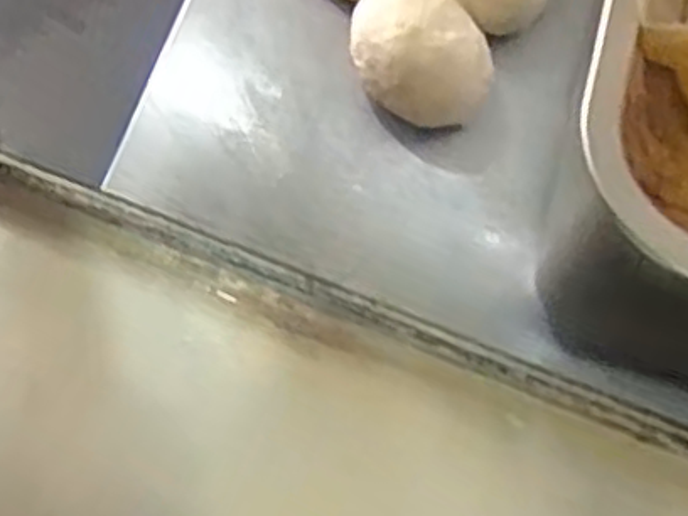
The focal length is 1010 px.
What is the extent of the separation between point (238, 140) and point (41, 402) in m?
0.183

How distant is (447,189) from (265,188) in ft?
0.298

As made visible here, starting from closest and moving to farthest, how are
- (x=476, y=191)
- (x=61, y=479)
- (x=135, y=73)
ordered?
(x=61, y=479) < (x=476, y=191) < (x=135, y=73)

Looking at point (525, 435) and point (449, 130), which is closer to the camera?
point (525, 435)

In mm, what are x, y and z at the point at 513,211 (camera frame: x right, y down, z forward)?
(80, -22, 492)

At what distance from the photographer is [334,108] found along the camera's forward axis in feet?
1.703

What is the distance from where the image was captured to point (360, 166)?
1.672 feet

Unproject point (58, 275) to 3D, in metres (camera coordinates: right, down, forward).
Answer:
(-0.119, 0.008, 0.412)

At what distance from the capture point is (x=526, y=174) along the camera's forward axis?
0.494m

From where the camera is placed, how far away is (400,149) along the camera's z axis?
51.1 cm

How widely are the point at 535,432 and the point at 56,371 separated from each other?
0.191 meters

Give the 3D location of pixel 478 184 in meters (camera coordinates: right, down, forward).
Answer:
(0.064, -0.036, 0.498)

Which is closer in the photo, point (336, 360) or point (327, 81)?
point (336, 360)

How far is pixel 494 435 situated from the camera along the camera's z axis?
404 mm

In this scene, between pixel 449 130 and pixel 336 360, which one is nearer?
pixel 336 360

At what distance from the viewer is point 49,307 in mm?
409

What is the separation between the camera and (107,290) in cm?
40.9

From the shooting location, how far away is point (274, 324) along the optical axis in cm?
41.4

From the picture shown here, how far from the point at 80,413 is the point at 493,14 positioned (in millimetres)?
283

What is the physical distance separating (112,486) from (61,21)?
3.773 feet

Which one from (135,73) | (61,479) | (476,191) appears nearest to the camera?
(61,479)

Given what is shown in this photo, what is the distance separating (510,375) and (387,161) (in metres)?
0.154

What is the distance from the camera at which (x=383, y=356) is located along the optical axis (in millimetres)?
410
